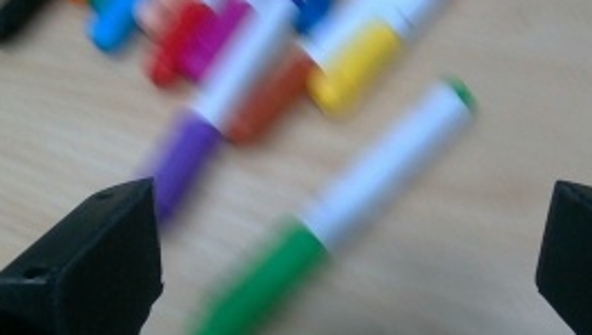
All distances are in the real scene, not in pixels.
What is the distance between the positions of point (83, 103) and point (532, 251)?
0.609ft

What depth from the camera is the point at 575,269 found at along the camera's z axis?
81 mm

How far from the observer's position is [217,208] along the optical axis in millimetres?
175

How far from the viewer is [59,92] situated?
21.5 centimetres

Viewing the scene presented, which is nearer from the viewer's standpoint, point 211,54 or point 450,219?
point 450,219

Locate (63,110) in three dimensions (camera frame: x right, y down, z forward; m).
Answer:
(-0.099, -0.024, 0.208)

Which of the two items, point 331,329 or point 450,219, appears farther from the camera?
point 450,219

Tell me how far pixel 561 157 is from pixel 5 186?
0.212 m

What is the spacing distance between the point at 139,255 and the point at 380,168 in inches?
4.06

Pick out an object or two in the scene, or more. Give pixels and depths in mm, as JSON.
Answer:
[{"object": "green-capped marker", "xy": [331, 219], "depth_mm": 156}, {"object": "purple-capped marker", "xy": [208, 128], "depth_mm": 180}]

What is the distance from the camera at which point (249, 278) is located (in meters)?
0.145

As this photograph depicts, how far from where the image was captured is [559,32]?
22.3 centimetres

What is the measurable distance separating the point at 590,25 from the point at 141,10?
0.206 m

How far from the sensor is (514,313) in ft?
0.485

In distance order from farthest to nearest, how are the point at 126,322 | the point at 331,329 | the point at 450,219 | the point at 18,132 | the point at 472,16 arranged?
1. the point at 472,16
2. the point at 18,132
3. the point at 450,219
4. the point at 331,329
5. the point at 126,322

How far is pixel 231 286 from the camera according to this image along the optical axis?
144mm

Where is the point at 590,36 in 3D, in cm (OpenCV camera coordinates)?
(13.4, -5.9, 22.0)

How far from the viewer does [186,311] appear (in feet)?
0.504
